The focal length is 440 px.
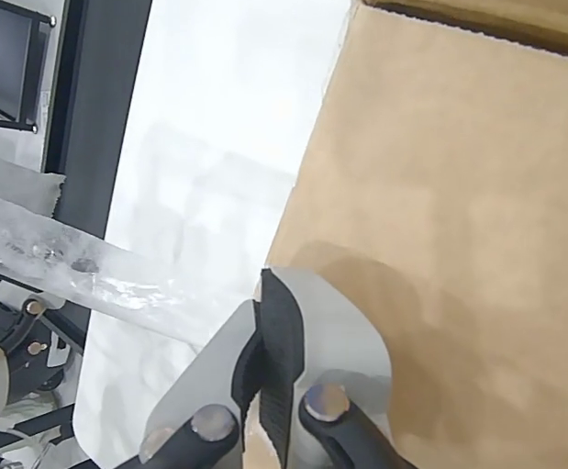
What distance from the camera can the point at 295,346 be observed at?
9.3cm

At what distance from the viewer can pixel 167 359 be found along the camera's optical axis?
38.3cm

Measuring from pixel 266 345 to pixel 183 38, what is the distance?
1.039 ft

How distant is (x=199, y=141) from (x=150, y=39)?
0.332 ft

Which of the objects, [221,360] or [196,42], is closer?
[221,360]

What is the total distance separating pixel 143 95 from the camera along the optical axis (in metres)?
0.383

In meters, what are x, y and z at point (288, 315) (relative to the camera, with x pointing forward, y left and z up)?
(0.099, 0.000, -0.020)

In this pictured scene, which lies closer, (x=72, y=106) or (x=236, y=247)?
(x=236, y=247)

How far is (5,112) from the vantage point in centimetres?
137.7

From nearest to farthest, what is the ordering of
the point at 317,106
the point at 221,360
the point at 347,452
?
the point at 347,452
the point at 221,360
the point at 317,106

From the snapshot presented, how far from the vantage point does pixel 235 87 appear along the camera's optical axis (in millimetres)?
332

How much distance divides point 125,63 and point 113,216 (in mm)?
418

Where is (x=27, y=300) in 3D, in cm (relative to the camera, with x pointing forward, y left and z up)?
(25.9, 15.5, -4.2)

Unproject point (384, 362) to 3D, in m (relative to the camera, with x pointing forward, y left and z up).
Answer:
(0.091, -0.020, -0.028)

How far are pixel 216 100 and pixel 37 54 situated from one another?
1.266 metres

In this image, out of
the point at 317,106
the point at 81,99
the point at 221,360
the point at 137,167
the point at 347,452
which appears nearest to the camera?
the point at 347,452

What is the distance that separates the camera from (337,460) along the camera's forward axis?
0.072 m

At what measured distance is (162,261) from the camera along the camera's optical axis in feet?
1.252

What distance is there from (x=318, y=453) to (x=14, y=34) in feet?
5.172

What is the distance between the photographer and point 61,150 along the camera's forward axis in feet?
2.699

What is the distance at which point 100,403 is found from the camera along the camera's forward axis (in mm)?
433

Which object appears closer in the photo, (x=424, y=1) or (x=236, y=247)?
(x=424, y=1)

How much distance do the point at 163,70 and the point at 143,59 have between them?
0.028 m
